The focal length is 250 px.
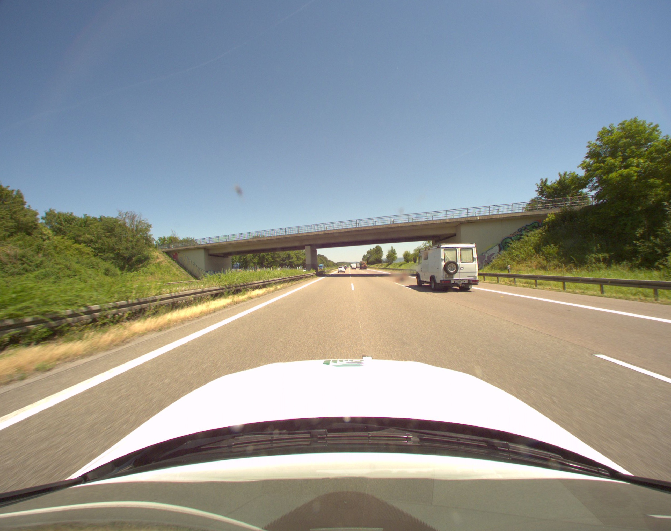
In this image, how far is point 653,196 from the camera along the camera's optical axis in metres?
22.8

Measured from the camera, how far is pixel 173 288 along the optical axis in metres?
8.76

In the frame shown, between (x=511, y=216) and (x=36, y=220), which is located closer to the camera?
(x=511, y=216)

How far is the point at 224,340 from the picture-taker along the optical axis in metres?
5.37

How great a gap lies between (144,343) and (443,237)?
130 ft

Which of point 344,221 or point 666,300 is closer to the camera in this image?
point 666,300

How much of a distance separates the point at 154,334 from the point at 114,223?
5159 centimetres

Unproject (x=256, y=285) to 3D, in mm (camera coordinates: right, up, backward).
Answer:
(-5389, -1336, -16079)

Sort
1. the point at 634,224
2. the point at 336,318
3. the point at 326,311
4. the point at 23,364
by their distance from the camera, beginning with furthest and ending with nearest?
the point at 634,224 > the point at 326,311 > the point at 336,318 > the point at 23,364

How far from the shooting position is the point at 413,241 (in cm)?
4207

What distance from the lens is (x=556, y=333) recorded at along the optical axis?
5365mm

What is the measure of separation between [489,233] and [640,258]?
13.1 meters

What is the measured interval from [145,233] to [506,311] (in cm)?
6071

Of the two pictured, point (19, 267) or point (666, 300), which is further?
point (19, 267)

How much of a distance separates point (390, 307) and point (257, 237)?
1458 inches

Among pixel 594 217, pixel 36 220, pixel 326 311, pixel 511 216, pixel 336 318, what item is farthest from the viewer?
pixel 36 220

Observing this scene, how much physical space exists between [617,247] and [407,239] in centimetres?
2445

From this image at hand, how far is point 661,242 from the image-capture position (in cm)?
1720

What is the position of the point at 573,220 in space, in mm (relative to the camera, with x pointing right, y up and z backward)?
(22749, 4139, -24441)

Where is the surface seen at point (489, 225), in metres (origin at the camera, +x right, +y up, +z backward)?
(18.18, 4.63, -30.66)

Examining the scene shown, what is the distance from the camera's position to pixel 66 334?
5.45 meters

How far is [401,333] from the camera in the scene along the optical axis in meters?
5.68

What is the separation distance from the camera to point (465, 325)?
20.6ft
